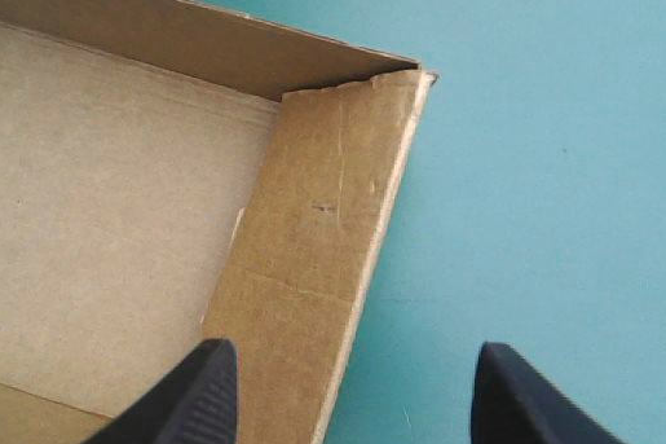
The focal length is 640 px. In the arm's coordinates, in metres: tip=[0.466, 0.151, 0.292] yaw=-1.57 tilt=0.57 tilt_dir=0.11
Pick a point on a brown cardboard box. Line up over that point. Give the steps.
Brown cardboard box: at (151, 154)
Spot straight below the gripper: (373, 364)
Offset right in the image ~ -0.111 m
Offset up in the image ~ 0.100 m
Image right, in the arm's axes = (cos(yaw), sin(yaw)) = (cos(-1.57), sin(-1.57)) = (0.001, -1.000)
Image up, in the arm's axes = (-sin(yaw), cos(yaw)) = (1.000, 0.001)
Move = offset right * image right + offset up * image up = -0.111 * (0.001, -1.000) + 0.100 * (1.000, 0.001) = (0.100, 0.111) m
Target = tip + move = (0.466, 0.151) + (0.100, 0.111) = (0.566, 0.262) m
Distance to move = sqrt(0.100**2 + 0.111**2) = 0.149 m
Already lined up (within 0.02 m)? 0.149 >= 0.02, so no
